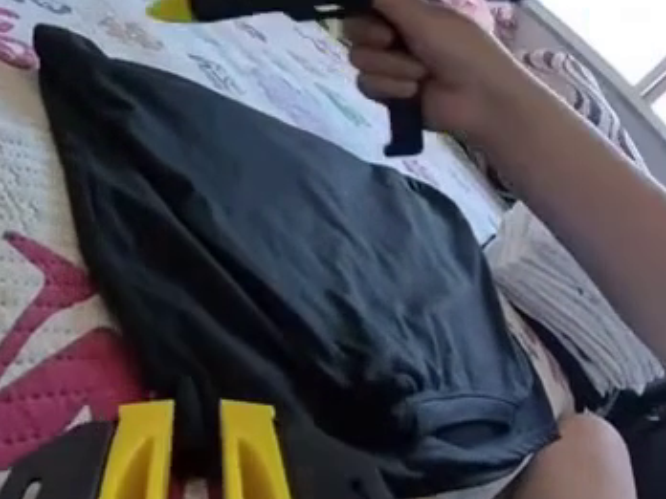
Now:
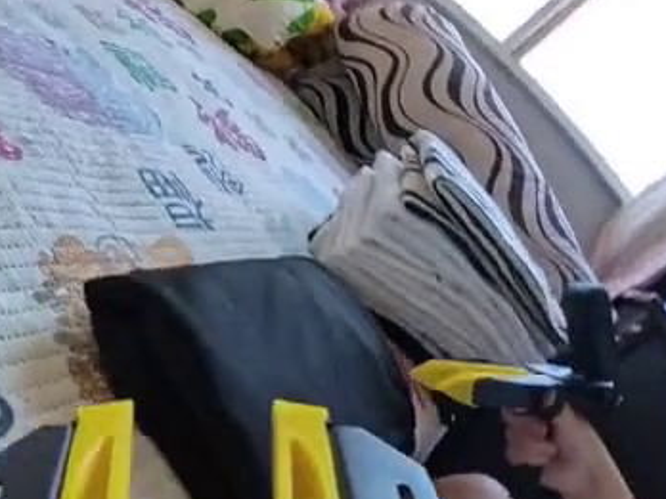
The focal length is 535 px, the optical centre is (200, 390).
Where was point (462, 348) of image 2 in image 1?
[596, 350]
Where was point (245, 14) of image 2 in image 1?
hidden
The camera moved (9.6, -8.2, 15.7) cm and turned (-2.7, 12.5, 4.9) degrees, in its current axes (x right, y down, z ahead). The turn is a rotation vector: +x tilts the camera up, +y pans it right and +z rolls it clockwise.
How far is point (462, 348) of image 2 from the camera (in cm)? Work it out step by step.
In image 1: (596, 350)
Lens distortion: too large to triangulate
Estimated depth ~ 60.2 cm
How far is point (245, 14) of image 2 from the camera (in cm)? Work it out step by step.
In image 1: hidden, so can't triangulate
Estimated depth ~ 119.5 cm
